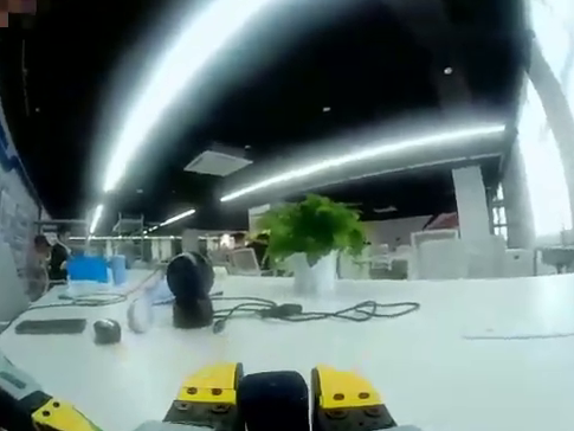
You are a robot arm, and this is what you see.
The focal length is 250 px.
depth of the surface at (287, 137): 3.6m.
depth to the surface at (268, 34): 1.9m.
closer to viewer the surface at (149, 342) vs the surface at (382, 204): The surface at (149, 342).
the surface at (343, 322)-to-surface at (186, 133) depth gap: 2.8m.
the surface at (224, 147) distance from lens: 3.6m.
Distance (the surface at (287, 137), the surface at (149, 342)): 3.6m.
